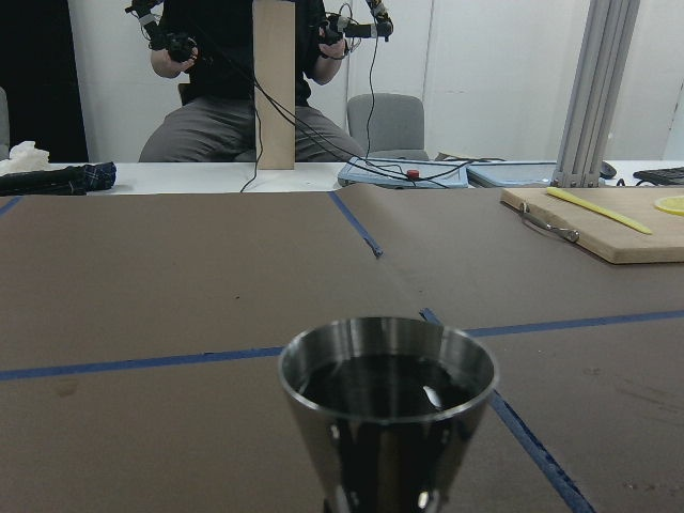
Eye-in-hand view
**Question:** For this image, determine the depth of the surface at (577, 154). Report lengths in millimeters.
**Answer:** The depth is 742 mm.

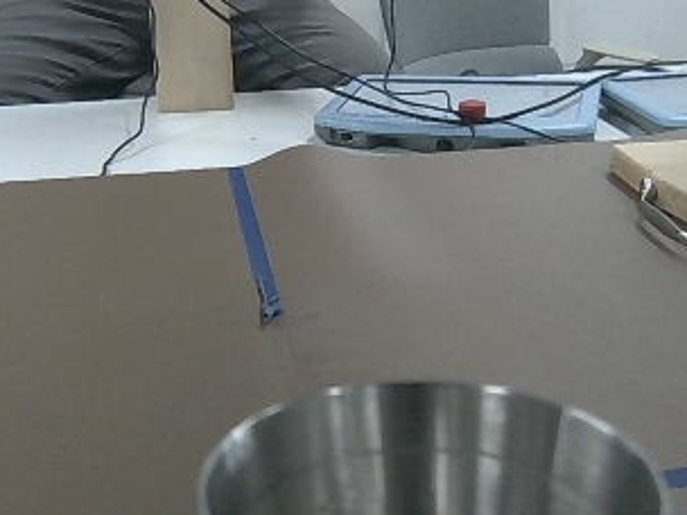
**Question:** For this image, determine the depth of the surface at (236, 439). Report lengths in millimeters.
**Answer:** The depth is 209 mm.

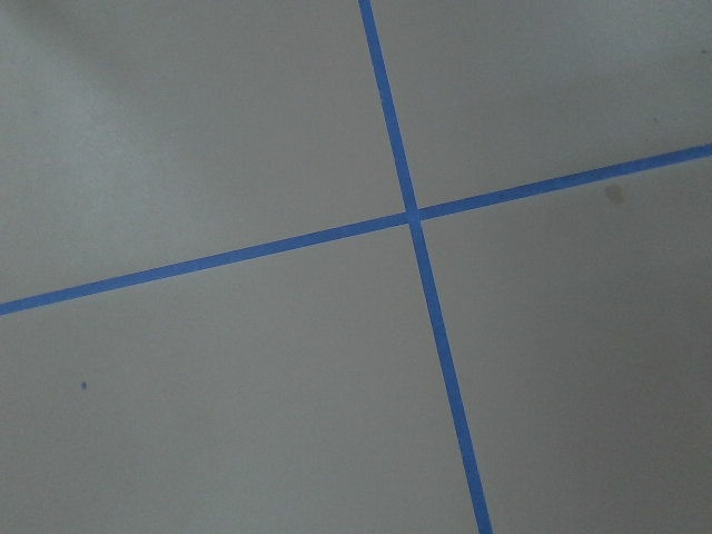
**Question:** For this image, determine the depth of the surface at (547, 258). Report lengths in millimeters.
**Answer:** The depth is 409 mm.

